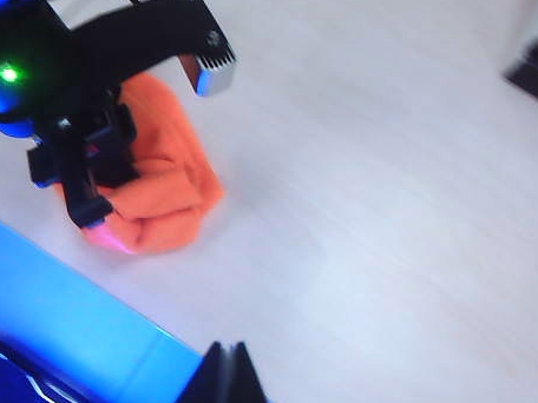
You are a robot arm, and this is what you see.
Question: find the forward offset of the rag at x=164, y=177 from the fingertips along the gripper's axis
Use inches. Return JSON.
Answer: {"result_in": 8.1}

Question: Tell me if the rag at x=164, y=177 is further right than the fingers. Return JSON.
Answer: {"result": false}

